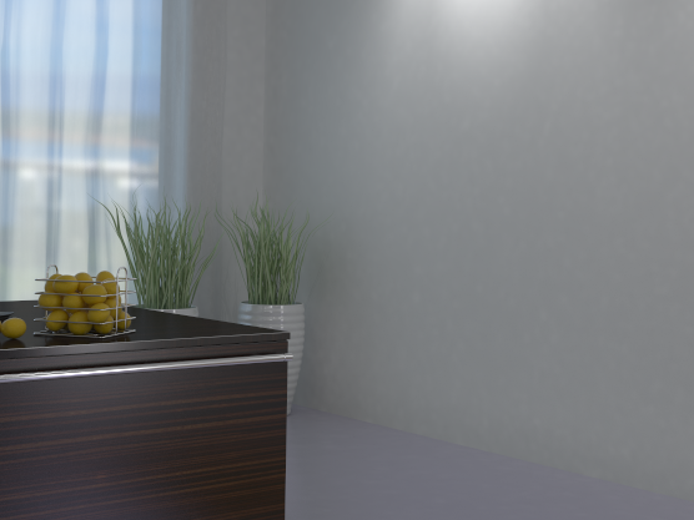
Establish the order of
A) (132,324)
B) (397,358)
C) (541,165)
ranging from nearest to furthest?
1. (132,324)
2. (541,165)
3. (397,358)

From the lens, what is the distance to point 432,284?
19.5 feet

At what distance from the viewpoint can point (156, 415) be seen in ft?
9.00

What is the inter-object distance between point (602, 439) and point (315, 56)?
293cm

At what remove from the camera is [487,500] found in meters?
4.68

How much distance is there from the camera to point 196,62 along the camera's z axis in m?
6.75

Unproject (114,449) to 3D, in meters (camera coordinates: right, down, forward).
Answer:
(-0.56, 0.46, 2.68)

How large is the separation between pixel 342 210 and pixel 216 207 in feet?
2.45

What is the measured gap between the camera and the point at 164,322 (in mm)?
3181

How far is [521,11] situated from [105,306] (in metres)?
3.33

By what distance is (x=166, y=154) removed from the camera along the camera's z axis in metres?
6.59

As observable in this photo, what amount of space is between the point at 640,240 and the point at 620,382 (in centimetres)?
64

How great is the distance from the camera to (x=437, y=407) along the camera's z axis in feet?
19.5

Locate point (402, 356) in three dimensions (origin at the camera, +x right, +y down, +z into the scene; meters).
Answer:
(0.30, 0.52, 6.14)

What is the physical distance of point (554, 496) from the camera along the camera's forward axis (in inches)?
188

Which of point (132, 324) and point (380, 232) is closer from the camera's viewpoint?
point (132, 324)

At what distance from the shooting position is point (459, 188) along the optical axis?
19.0 feet

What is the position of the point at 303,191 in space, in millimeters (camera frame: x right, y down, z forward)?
(-267, -425, 6818)

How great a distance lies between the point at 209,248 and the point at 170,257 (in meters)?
0.86

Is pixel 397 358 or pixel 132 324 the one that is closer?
pixel 132 324

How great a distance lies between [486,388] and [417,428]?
572 millimetres

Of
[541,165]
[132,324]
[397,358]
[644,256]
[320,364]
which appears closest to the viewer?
[132,324]

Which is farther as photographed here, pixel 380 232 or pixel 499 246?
pixel 380 232
